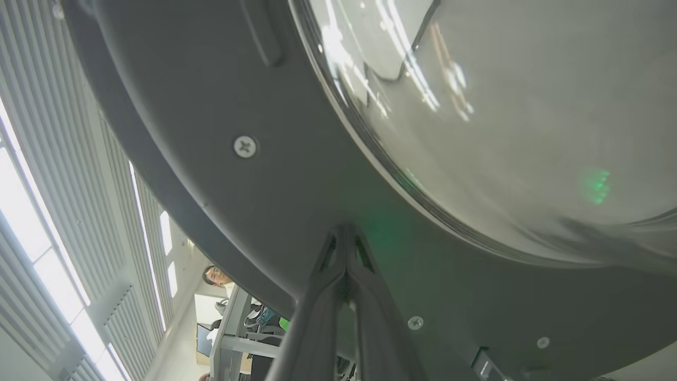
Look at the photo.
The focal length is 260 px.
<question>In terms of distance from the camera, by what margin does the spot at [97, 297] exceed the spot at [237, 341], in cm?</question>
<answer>90 cm</answer>
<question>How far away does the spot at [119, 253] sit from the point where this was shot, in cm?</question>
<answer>193 cm</answer>
